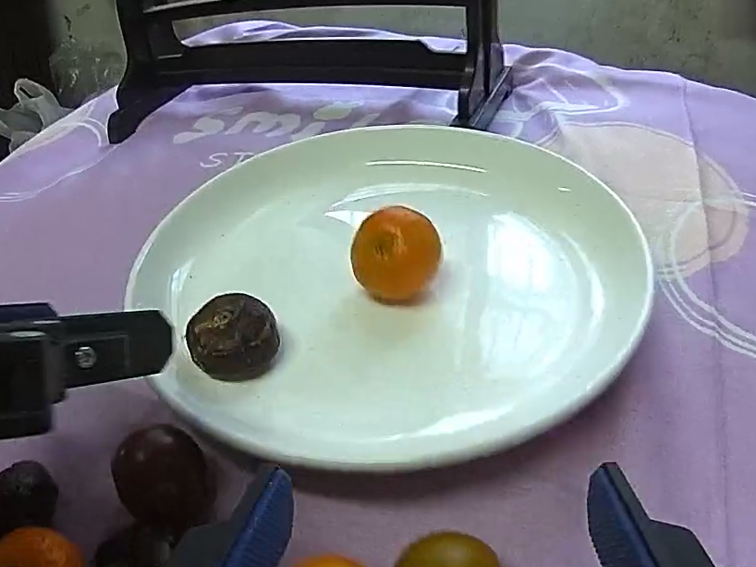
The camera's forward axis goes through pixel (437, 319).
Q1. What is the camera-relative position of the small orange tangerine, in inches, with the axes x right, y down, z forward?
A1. -0.8, -1.3, 10.2

